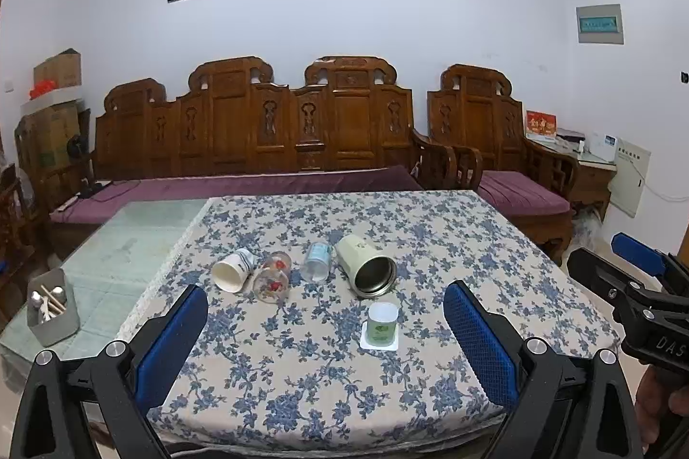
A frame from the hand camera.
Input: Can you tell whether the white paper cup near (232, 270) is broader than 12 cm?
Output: no
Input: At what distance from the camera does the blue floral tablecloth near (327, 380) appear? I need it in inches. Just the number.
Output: 14.8
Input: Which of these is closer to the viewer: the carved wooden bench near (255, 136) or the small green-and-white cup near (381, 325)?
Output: small green-and-white cup
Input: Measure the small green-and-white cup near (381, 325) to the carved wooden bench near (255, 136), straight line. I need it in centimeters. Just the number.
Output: 142.4
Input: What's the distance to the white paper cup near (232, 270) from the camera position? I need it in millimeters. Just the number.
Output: 546
